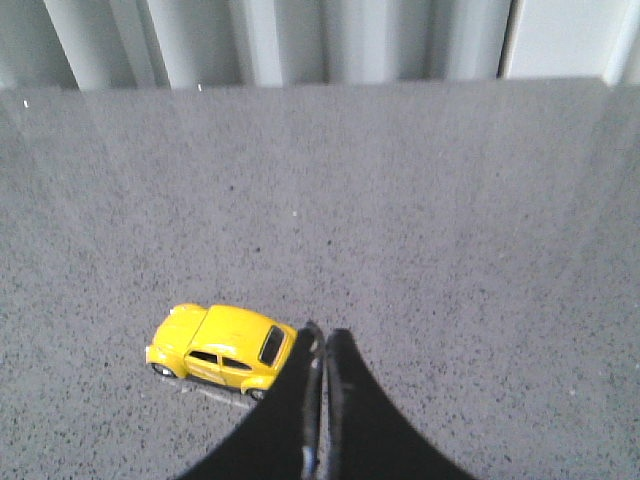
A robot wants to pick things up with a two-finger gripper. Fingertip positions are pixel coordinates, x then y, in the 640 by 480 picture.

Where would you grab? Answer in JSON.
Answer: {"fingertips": [[167, 411], [242, 300]]}

